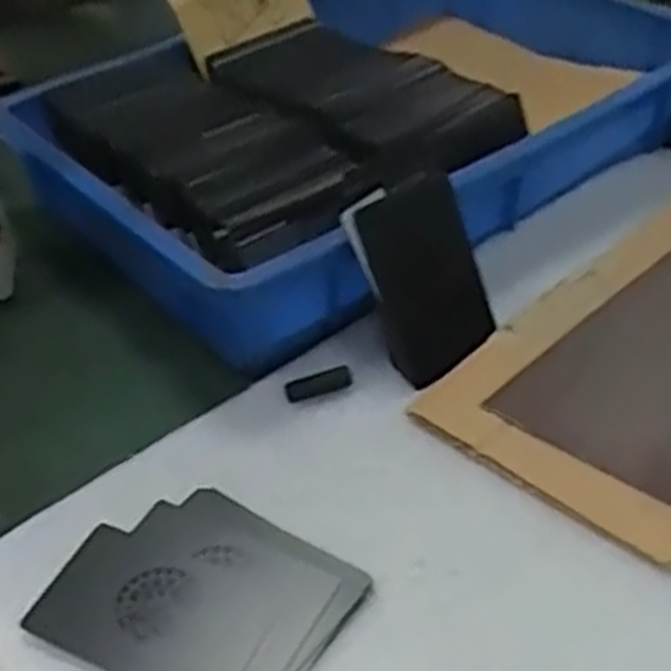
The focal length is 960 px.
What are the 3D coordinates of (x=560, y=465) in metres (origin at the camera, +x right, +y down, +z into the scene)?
(0.091, 0.053, 0.391)

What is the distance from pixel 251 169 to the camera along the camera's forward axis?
1.565 feet

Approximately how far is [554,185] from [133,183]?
0.224 meters

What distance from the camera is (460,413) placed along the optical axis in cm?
41.4

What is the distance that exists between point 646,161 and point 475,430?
24.2 centimetres

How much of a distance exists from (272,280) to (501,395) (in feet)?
0.363

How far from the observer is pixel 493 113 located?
0.512 m

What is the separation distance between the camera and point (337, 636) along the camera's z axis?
0.342 metres

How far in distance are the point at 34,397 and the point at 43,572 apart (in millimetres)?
94

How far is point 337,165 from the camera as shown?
0.479 meters

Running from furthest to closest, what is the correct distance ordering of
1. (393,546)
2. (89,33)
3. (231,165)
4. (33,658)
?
(89,33)
(231,165)
(393,546)
(33,658)

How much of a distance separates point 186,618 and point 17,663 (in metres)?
0.063

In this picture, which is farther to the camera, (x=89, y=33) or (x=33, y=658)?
(x=89, y=33)

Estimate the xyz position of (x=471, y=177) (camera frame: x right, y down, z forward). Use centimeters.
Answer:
(6.3, -7.4, 45.9)

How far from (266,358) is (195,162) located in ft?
0.362

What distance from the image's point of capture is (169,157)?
1.586 ft

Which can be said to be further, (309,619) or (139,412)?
(139,412)

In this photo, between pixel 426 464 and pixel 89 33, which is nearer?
pixel 426 464

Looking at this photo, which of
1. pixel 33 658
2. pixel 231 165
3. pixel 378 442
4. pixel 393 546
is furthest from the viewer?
pixel 231 165

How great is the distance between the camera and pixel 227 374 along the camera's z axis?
434mm

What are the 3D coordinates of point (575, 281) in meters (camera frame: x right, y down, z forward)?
(0.116, -0.026, 0.477)

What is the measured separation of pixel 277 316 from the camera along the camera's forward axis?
43.0 centimetres

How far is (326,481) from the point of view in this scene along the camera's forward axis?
0.398 metres
